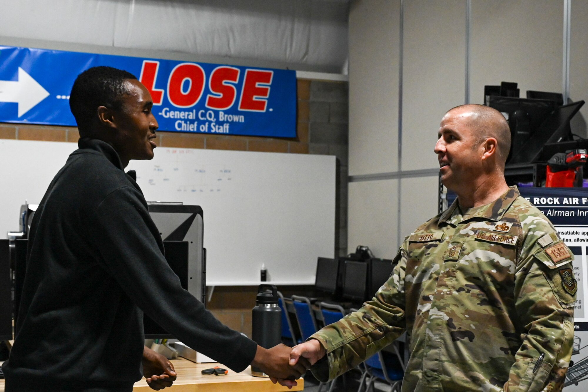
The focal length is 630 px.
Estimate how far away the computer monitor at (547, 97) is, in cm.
405.1
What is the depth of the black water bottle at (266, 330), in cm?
229.9
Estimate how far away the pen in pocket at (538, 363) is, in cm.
162.8
